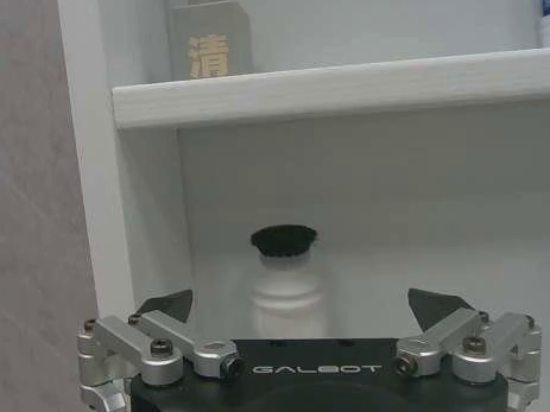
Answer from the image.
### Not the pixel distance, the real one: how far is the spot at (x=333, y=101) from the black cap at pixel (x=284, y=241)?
Looks like 3.5 inches.

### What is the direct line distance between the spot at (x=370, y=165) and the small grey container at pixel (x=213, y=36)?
I get 4.9 inches.

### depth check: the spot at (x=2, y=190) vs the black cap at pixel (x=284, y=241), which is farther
The spot at (x=2, y=190) lies farther out.

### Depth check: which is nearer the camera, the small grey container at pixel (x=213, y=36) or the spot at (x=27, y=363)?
The small grey container at pixel (x=213, y=36).

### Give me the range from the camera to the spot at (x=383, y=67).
Roughly 7.3 inches from the viewpoint.

